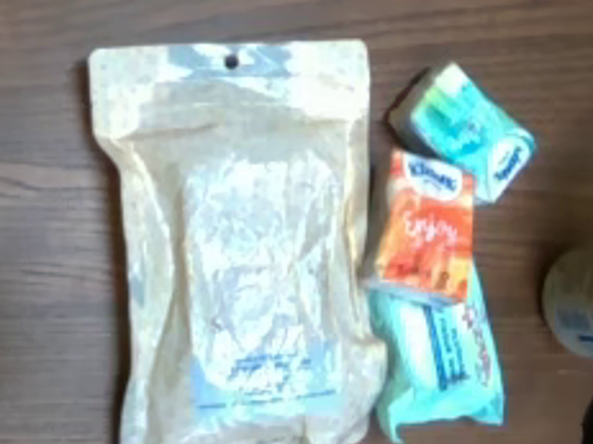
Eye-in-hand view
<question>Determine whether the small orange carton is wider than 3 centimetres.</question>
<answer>yes</answer>
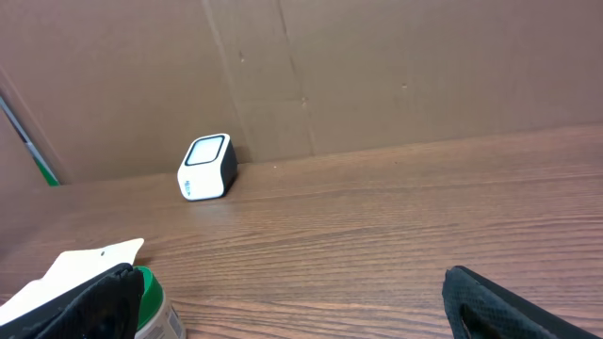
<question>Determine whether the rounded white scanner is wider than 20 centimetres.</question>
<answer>no</answer>
